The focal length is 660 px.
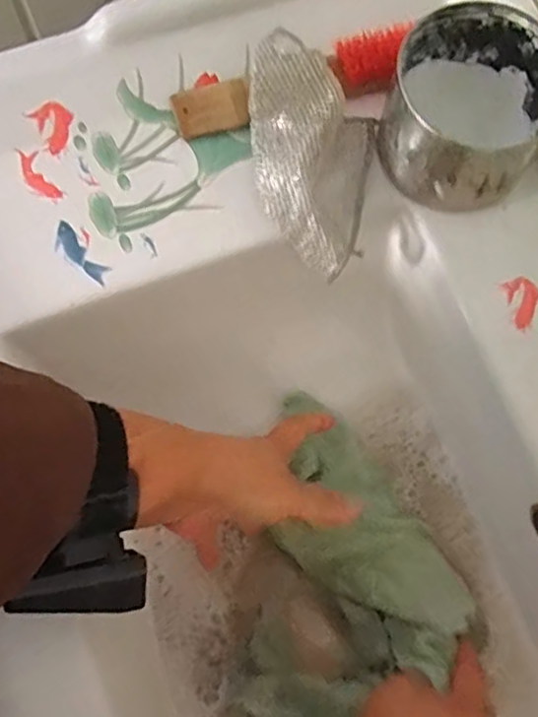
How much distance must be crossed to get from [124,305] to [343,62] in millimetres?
222

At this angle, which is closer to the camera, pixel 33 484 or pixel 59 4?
pixel 33 484

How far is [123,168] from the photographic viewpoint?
0.443 metres

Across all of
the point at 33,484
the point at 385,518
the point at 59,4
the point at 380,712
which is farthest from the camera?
the point at 59,4

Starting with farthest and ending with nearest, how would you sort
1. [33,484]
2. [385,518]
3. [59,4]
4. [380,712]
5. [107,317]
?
[59,4], [385,518], [107,317], [380,712], [33,484]

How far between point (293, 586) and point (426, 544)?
102 millimetres

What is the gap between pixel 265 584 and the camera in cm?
47.3

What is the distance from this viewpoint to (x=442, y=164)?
40.5 cm

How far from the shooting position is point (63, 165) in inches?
17.45

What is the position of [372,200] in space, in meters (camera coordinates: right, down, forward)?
(0.071, -0.108, 0.448)

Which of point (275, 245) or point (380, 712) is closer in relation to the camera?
point (380, 712)

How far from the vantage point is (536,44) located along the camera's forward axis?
403 mm

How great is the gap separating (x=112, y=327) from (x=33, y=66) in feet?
0.605

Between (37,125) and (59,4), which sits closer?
(37,125)

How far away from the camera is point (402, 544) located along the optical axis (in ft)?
1.564

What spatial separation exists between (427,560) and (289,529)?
104 mm

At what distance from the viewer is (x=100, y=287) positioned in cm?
42.0

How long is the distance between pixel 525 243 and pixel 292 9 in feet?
0.754

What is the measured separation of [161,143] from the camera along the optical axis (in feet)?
1.474

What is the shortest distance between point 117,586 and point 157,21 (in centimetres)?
35.8

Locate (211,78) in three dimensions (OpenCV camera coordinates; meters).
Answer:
(-0.040, -0.195, 0.463)

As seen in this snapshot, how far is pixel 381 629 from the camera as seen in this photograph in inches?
18.15

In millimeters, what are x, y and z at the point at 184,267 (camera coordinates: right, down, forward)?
(-54, -59, 428)
